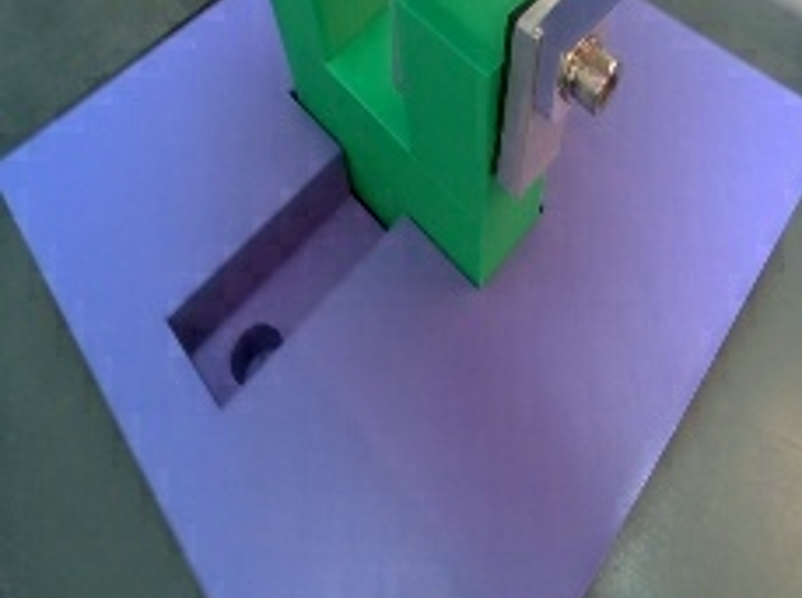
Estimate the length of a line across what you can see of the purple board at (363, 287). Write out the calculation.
True size ≈ 23.6 cm
Endpoints: (61, 122), (660, 449)
Size in the image = √((660 − 61)² + (449 − 122)²) = 682 px
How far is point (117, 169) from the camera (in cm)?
20.6
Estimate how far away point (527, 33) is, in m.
0.11
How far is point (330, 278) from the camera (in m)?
0.20
